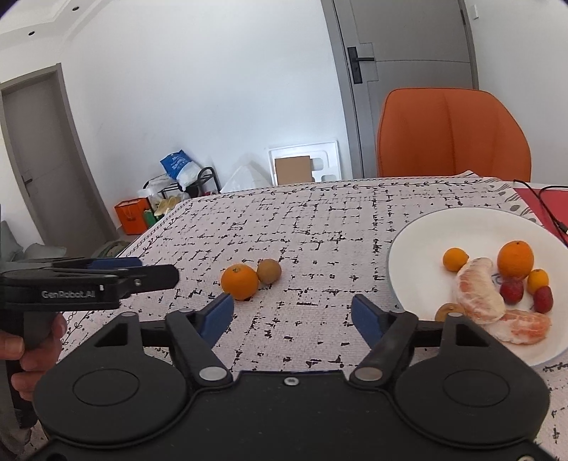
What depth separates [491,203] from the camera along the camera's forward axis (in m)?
0.31

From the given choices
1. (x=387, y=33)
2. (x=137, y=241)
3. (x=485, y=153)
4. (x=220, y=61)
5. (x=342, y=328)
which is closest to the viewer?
(x=342, y=328)

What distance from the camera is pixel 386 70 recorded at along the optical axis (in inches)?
50.21

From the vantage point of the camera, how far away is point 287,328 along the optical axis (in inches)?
8.96

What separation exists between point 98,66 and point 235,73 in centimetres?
148.5

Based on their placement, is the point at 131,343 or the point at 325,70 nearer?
the point at 131,343

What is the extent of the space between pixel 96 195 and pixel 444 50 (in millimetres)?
3184

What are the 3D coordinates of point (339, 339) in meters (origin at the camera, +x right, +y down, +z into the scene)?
(0.040, 0.087, 0.206)

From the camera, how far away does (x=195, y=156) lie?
6.322ft

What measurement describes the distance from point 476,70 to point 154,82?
7.446 ft

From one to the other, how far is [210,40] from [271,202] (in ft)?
5.41

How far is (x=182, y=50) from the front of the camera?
1.45 metres

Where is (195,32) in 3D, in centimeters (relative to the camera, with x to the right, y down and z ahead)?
(-67.1, -140.8, 136.1)

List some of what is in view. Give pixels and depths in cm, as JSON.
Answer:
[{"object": "white plate", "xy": [408, 244], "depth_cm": 24.2}]

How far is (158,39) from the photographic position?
1410mm

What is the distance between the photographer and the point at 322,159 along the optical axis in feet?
5.50

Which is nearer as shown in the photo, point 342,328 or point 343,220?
point 342,328

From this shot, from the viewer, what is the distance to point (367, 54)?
1.25 metres
